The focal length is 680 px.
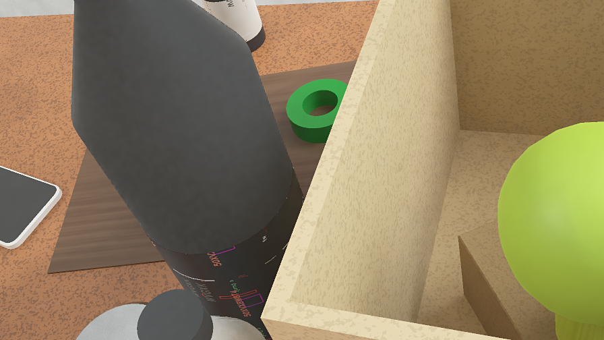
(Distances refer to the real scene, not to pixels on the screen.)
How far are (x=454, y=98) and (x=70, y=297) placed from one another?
339mm

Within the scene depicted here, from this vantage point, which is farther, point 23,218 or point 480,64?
point 23,218

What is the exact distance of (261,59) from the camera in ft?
2.25

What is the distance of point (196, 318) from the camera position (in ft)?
0.95

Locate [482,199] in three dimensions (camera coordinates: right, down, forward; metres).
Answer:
(0.135, 0.022, 0.510)

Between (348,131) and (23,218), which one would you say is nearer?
(348,131)

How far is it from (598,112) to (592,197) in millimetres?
291

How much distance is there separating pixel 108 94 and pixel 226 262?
0.11m

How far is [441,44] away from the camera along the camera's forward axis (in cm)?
45.2

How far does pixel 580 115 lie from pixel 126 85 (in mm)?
362

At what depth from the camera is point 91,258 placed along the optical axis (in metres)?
0.56

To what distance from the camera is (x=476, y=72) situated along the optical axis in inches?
19.93

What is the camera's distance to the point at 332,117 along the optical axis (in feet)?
1.90

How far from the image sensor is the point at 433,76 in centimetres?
43.5

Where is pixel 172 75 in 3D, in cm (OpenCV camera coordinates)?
(-5.3, -3.9, 27.9)

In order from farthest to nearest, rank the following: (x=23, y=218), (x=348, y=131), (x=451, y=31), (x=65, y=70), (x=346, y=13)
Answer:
(x=65, y=70) → (x=346, y=13) → (x=23, y=218) → (x=451, y=31) → (x=348, y=131)

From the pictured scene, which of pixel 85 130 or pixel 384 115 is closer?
pixel 85 130

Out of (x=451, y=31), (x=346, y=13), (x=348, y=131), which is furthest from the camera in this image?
(x=346, y=13)

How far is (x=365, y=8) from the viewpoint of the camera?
70.1cm

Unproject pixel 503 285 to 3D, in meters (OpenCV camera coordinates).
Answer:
(0.113, 0.065, 0.382)

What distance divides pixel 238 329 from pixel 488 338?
146mm

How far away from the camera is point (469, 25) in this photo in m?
0.47

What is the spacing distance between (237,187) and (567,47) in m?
0.27
